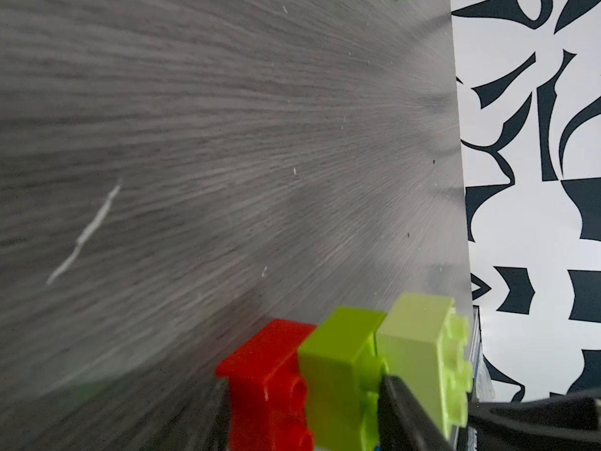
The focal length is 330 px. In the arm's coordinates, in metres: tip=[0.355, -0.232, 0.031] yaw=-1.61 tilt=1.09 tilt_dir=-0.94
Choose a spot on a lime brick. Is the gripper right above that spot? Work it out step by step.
Lime brick: at (341, 377)
Spot straight below the gripper: (291, 401)
Error right in the image ≈ 0.000 m
Error up in the image ≈ 0.010 m
Image right, in the arm's axes = (cos(yaw), sin(yaw)) = (cos(-1.61), sin(-1.61)) = (-0.039, -0.999)
Image up, in the arm's axes = (-sin(yaw), cos(yaw)) = (0.999, -0.039)
Move = error right × image right + error up × image up = 0.000 × (-0.039, -0.999) + 0.010 × (0.999, -0.039) = (0.010, 0.000) m
Goal = tip + move = (0.355, -0.232) + (0.010, 0.000) = (0.365, -0.232) m
Distance to move = √(0.010² + 0.000²) = 0.010 m
Lined up (within 0.02 m)? 0.010 < 0.02, so yes
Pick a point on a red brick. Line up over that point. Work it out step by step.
Red brick: at (265, 403)
Spot straight below the gripper: (291, 401)
Error right in the image ≈ -0.013 m
Error up in the image ≈ 0.004 m
Image right, in the arm's axes = (cos(yaw), sin(yaw)) = (cos(-1.61), sin(-1.61)) = (-0.039, -0.999)
Image up, in the arm's axes = (-sin(yaw), cos(yaw)) = (0.999, -0.039)
Move = error right × image right + error up × image up = -0.013 × (-0.039, -0.999) + 0.004 × (0.999, -0.039) = (0.005, 0.013) m
Goal = tip + move = (0.355, -0.232) + (0.005, 0.013) = (0.360, -0.219) m
Distance to move = √(0.005² + 0.013²) = 0.014 m
Lined up to begin with (within 0.02 m)? 0.014 < 0.02, so yes
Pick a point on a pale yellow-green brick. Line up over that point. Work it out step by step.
Pale yellow-green brick: at (422, 351)
Spot straight below the gripper: (291, 401)
Error right in the image ≈ 0.012 m
Error up in the image ≈ 0.015 m
Image right, in the arm's axes = (cos(yaw), sin(yaw)) = (cos(-1.61), sin(-1.61)) = (-0.039, -0.999)
Image up, in the arm's axes = (-sin(yaw), cos(yaw)) = (0.999, -0.039)
Move = error right × image right + error up × image up = 0.012 × (-0.039, -0.999) + 0.015 × (0.999, -0.039) = (0.015, -0.013) m
Goal = tip + move = (0.355, -0.232) + (0.015, -0.013) = (0.370, -0.245) m
Distance to move = √(0.015² + (-0.013)²) = 0.01985 m
Lined up to begin with (within 0.02 m)? 0.01985 < 0.02, so yes
